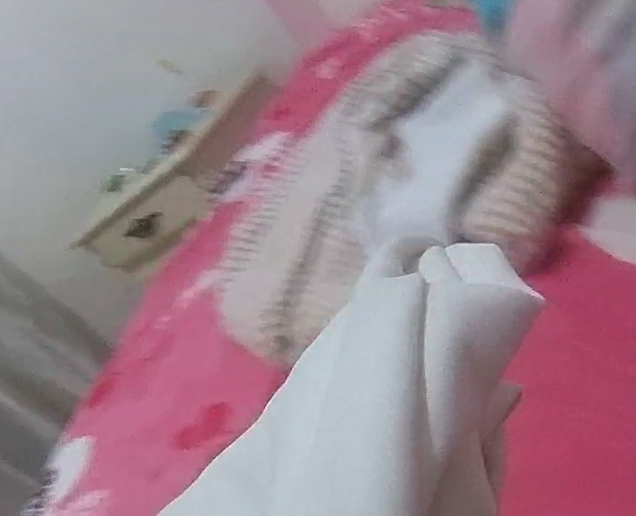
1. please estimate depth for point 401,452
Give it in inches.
3.5 in
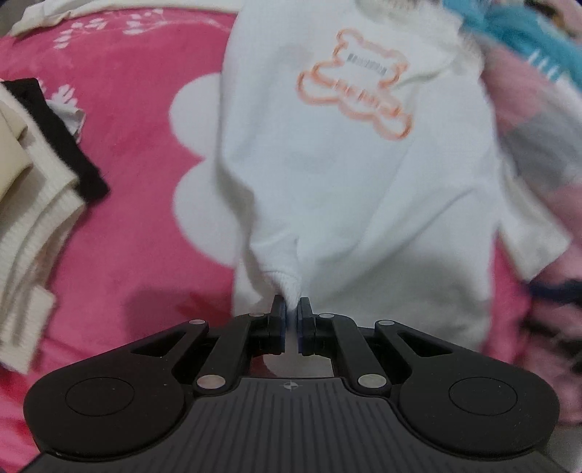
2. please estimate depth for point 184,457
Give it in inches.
1.5 in
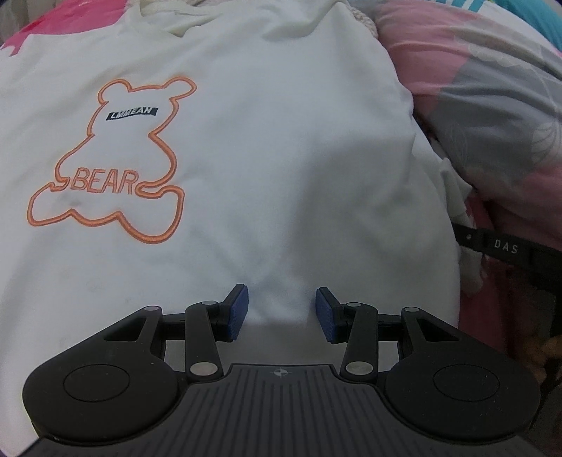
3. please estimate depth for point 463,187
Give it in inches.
8.9 in
